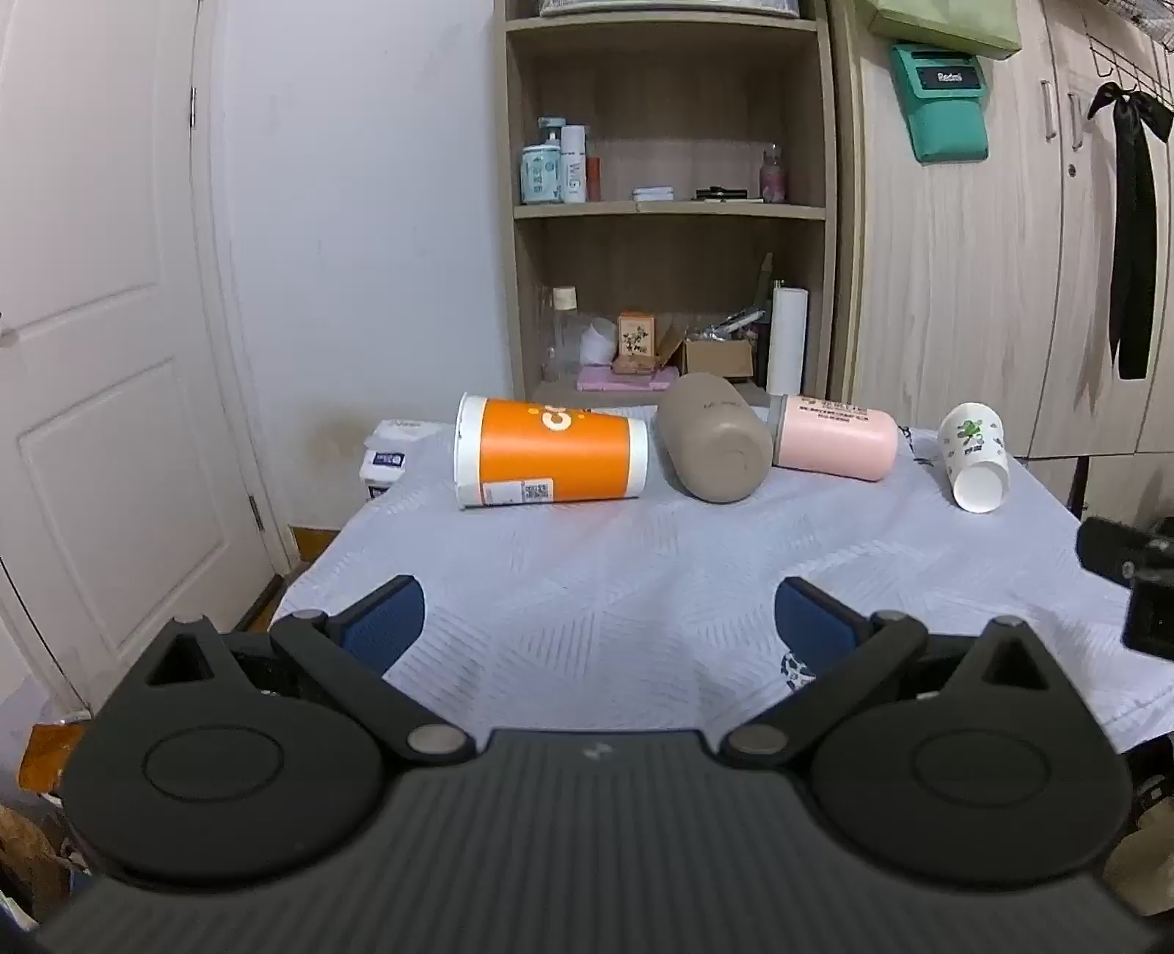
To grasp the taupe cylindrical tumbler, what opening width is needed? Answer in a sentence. A gripper closing on the taupe cylindrical tumbler needs an opening of about 76mm.
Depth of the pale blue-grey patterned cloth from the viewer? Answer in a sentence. The pale blue-grey patterned cloth sits 322mm from the camera.
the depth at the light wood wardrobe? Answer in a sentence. In camera coordinates, the light wood wardrobe has a depth of 665mm.
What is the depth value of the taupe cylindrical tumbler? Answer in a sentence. The estimated depth of the taupe cylindrical tumbler from the camera is 389mm.
